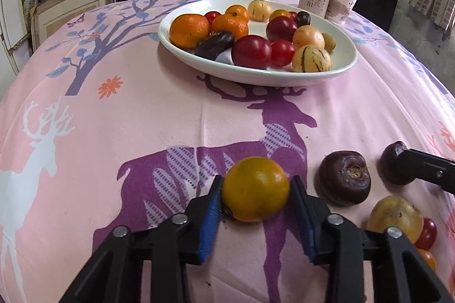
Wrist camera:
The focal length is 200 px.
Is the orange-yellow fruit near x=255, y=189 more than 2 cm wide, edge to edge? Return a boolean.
true
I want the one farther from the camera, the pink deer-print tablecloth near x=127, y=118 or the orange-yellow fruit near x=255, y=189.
the pink deer-print tablecloth
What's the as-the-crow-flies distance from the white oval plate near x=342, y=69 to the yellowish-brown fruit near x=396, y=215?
roughly 13.8 cm
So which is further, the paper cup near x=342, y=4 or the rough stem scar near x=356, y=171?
the paper cup
